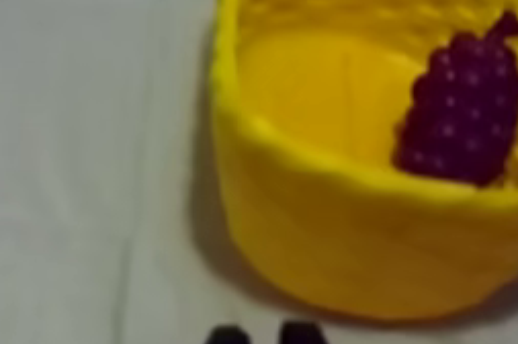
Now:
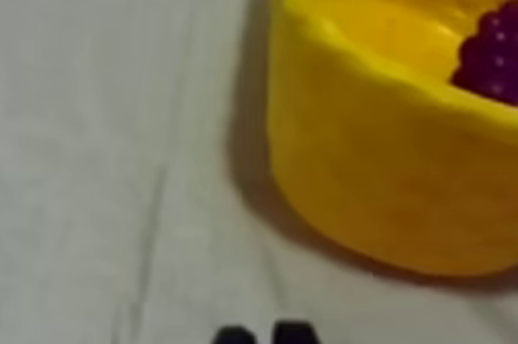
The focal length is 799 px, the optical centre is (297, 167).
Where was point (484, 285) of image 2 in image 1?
[448, 323]
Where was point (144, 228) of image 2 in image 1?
[114, 306]
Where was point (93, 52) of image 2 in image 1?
[53, 128]
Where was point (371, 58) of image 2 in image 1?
[302, 148]
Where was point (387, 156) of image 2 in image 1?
[332, 231]
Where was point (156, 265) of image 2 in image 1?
[128, 342]
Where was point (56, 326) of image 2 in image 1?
out of view
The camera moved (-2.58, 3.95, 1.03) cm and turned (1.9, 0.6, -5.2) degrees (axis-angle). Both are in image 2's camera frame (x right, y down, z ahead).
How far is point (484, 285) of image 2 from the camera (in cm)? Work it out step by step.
Same point in image 1: (448, 323)
Lens distortion: too large to triangulate
Estimated depth ≈ 36.4 cm
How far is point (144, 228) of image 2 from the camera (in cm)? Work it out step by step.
Same point in image 1: (114, 306)
Lens distortion: too large to triangulate
Estimated depth ≈ 32.9 cm
